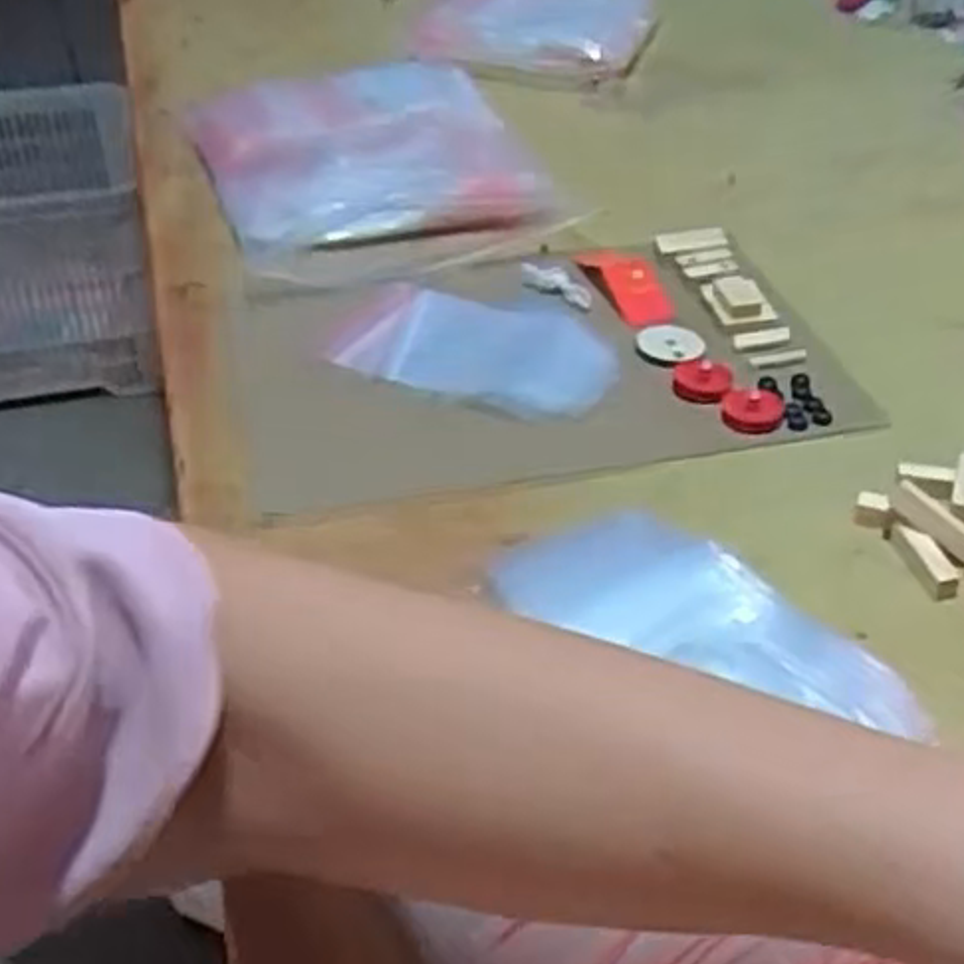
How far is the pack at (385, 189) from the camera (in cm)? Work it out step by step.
Edges: (189, 115), (580, 217)
True span ≈ 25.3 cm
Span in pixels = √((580 - 189)² + (217 - 115)²) = 404 px
Focal length ≈ 1300 px
Depth = focal length · true span / span in pixels = 1300 · 25.3 / 404 = 81.4 cm
